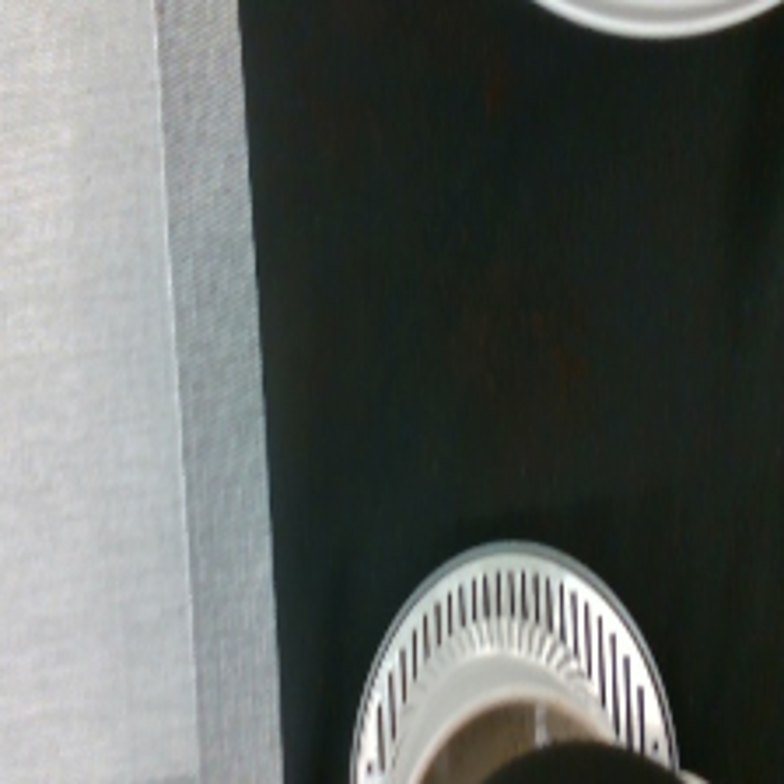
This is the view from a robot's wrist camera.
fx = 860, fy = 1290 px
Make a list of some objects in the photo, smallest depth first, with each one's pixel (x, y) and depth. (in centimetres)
white saucer with black stripes: [526, 621], 39.5 cm
white cloth: [138, 645], 42.6 cm

